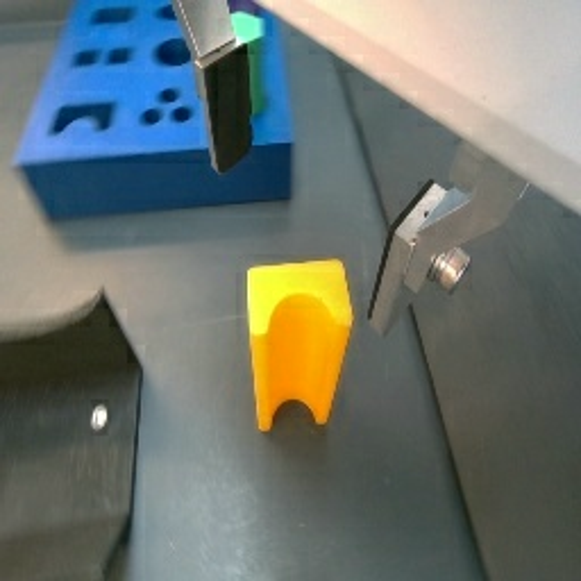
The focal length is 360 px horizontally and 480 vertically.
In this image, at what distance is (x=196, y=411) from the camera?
9.70 inches

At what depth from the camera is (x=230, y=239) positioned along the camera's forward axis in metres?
0.315

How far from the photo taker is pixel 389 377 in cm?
26.0

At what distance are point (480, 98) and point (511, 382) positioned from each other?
19.3 cm

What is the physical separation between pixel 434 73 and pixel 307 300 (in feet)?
0.366

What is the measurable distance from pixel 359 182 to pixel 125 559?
29.7 centimetres

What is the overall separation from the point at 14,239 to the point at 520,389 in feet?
1.316

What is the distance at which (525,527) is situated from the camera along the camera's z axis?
191mm

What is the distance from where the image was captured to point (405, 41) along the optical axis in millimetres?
71

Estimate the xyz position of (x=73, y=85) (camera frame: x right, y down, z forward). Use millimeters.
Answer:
(-197, -145, 329)

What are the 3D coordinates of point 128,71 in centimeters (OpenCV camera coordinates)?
(-15.1, -15.9, 34.0)

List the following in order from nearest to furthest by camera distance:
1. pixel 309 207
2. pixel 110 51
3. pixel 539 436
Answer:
1. pixel 539 436
2. pixel 309 207
3. pixel 110 51

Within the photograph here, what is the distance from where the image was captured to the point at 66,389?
0.800ft

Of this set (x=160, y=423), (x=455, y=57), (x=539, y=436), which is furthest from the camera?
(x=160, y=423)

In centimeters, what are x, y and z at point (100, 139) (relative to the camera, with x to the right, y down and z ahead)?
(-15.3, -9.5, 29.5)

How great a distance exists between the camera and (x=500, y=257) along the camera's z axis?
23.5cm

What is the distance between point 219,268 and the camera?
301 mm

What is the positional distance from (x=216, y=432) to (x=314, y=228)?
159 mm

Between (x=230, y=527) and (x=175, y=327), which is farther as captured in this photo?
(x=175, y=327)

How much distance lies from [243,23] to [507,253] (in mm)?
234

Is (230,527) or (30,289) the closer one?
(230,527)

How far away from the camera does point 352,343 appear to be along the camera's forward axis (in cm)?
27.2

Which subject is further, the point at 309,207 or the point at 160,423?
the point at 309,207
